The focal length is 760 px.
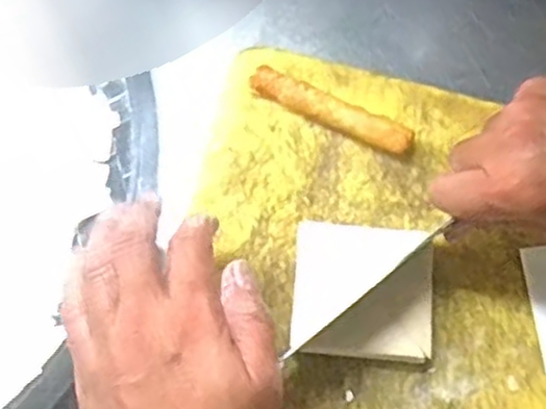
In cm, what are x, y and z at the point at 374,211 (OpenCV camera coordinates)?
(6.2, 0.4, 46.1)

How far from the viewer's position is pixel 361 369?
1.413 ft

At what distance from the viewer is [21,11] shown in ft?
1.669

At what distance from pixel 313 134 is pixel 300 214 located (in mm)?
53

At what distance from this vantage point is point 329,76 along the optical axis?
48.7 cm

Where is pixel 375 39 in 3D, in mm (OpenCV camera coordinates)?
(71, -115, 527)

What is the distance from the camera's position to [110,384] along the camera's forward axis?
0.358m

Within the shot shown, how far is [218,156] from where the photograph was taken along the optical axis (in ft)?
1.540

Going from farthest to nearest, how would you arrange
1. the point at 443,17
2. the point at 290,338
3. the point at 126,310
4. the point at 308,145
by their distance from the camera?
1. the point at 443,17
2. the point at 308,145
3. the point at 290,338
4. the point at 126,310

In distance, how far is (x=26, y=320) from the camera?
1.442 feet

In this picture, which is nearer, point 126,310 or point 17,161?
point 126,310

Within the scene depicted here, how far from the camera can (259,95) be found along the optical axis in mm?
480

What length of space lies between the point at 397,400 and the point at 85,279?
0.185 m

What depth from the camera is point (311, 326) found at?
1.395 feet

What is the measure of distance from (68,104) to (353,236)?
201 mm

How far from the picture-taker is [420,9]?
0.529 metres

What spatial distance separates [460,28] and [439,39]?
16 mm

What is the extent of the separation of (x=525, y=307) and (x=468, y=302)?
34mm

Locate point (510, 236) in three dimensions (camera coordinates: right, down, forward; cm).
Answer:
(14.2, 1.9, 45.4)

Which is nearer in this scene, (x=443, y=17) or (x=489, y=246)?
(x=489, y=246)

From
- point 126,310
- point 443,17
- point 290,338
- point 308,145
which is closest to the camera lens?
point 126,310

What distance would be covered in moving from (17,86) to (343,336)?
0.264 metres

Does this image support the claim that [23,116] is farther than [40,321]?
Yes
